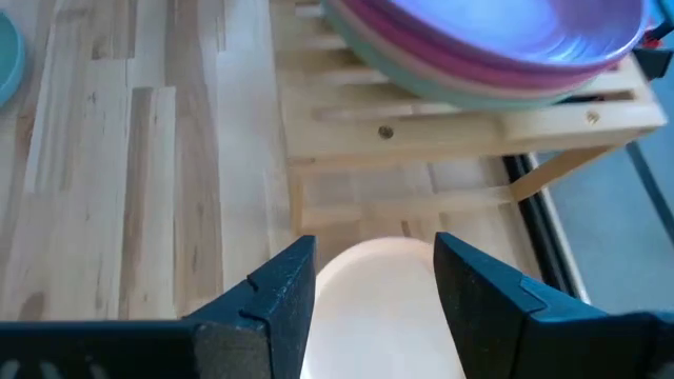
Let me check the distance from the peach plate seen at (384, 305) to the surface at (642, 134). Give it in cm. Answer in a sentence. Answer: The actual distance between the peach plate seen at (384, 305) and the surface at (642, 134) is close to 24.3 centimeters.
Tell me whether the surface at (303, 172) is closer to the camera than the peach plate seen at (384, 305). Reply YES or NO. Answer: YES
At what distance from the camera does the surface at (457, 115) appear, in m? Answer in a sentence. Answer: The surface at (457, 115) is at a depth of 0.205 meters.
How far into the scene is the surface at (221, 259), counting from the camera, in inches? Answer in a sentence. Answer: The estimated depth of the surface at (221, 259) from the camera is 12.6 inches.
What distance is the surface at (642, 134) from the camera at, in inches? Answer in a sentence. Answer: The distance between the lens and the surface at (642, 134) is 9.2 inches.
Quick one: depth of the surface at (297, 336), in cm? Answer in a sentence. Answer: The camera sees the surface at (297, 336) at a depth of 8.0 centimeters.
